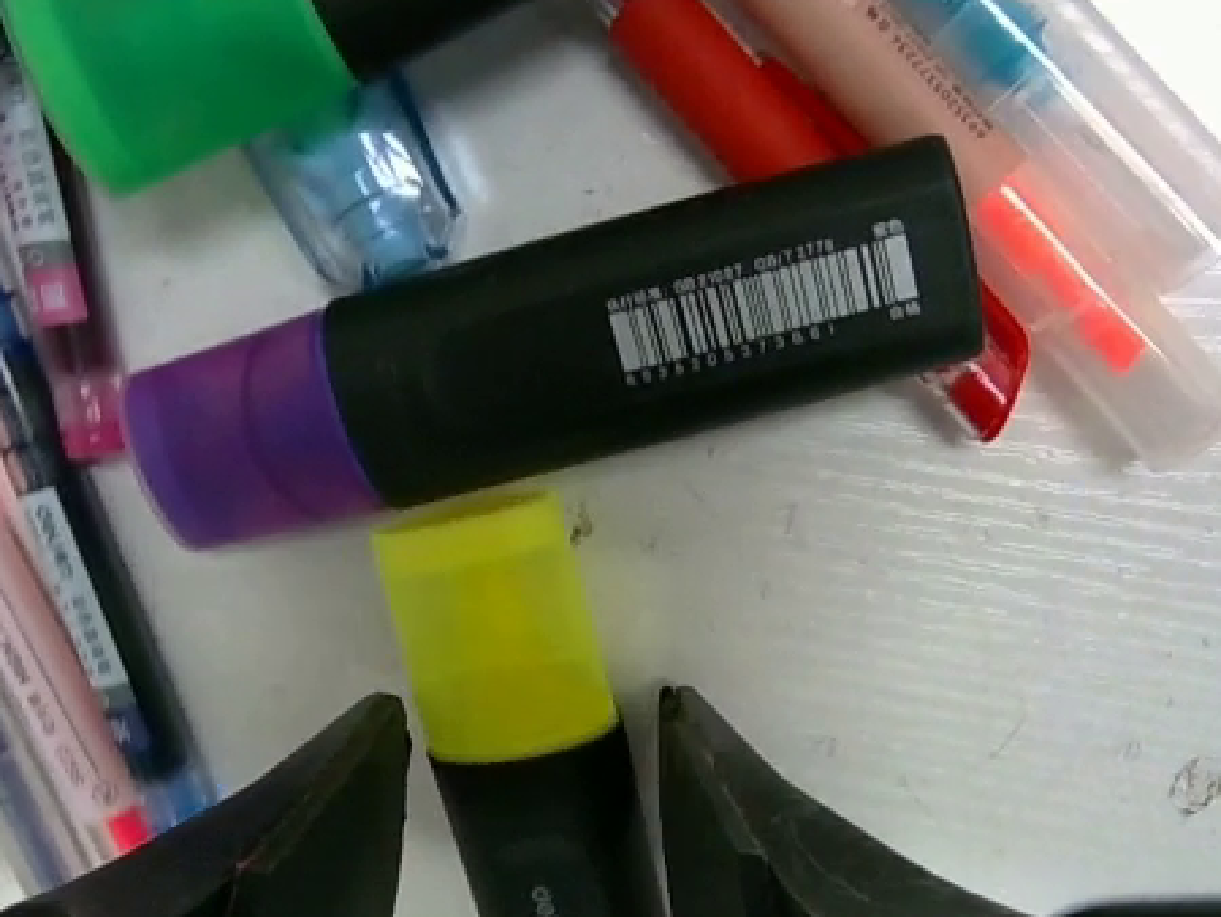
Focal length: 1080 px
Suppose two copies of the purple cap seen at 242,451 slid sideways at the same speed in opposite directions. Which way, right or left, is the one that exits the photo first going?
left
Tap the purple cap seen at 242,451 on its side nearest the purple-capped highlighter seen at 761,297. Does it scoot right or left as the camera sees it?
left
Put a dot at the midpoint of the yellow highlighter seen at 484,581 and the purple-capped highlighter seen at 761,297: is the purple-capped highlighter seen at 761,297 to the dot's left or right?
right
